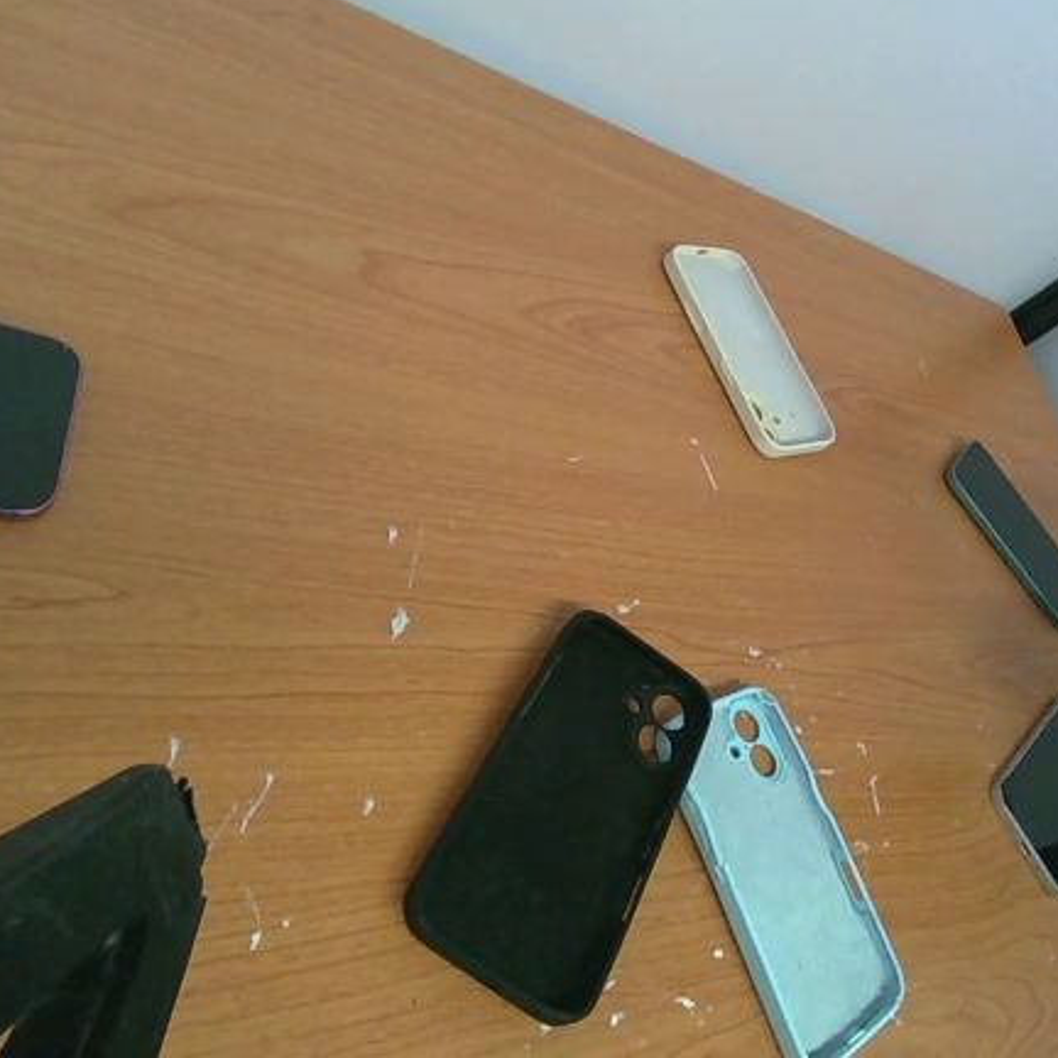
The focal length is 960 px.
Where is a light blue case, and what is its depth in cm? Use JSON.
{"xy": [814, 941], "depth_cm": 41.4}
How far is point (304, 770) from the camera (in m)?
0.32
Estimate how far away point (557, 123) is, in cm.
61.4
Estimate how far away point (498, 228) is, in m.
0.53
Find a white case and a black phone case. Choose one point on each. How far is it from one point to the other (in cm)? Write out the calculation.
White case: pixel (775, 397), depth ≈ 60.2 cm
Black phone case: pixel (525, 892), depth ≈ 33.9 cm
Offset in the image plane ≈ 23.4 cm
Depth offset = 60.2 − 33.9 = 26.3 cm
Distance = √(offset in the image plane² + depth offset²) = √(23.4² + 26.3²) = 35.2 cm
